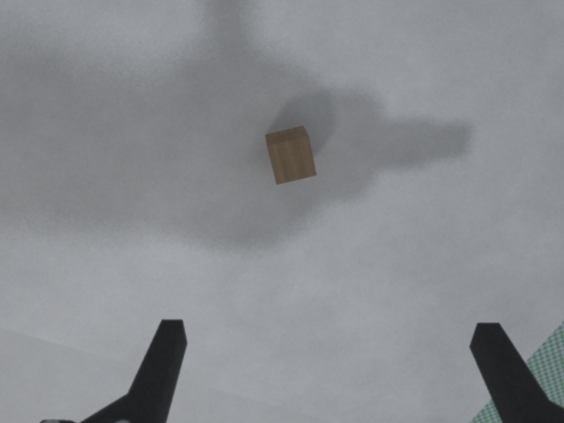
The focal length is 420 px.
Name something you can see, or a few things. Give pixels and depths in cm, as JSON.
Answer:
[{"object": "block", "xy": [290, 155], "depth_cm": 21.2}]

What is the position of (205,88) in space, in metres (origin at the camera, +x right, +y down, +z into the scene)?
(-0.039, -0.063, 0.215)

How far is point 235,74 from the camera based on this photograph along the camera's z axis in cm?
21.4

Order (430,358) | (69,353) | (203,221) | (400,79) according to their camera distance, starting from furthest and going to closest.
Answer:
(430,358), (69,353), (203,221), (400,79)

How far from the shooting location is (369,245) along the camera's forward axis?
0.866 feet

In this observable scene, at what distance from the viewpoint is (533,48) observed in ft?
0.722

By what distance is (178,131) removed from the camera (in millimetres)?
224

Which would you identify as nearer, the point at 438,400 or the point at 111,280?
the point at 111,280

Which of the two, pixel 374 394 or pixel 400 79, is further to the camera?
pixel 374 394

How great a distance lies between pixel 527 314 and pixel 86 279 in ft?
0.976

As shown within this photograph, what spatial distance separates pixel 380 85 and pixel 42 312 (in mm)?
245

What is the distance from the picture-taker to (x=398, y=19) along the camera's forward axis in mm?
209

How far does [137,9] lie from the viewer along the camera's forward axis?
197 millimetres

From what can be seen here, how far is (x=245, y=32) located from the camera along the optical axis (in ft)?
0.674

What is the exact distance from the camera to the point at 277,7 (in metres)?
0.202

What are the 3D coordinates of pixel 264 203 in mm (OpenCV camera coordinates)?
(-10, -4, 246)

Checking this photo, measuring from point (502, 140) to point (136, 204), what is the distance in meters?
0.212

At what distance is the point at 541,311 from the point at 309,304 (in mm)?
166
